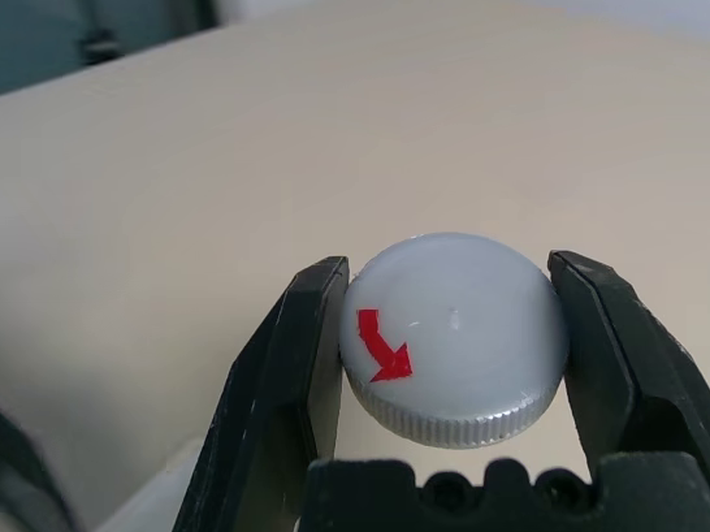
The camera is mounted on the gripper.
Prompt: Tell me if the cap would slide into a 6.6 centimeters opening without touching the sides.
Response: Yes.

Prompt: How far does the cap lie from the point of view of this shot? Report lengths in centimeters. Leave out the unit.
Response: 10.3

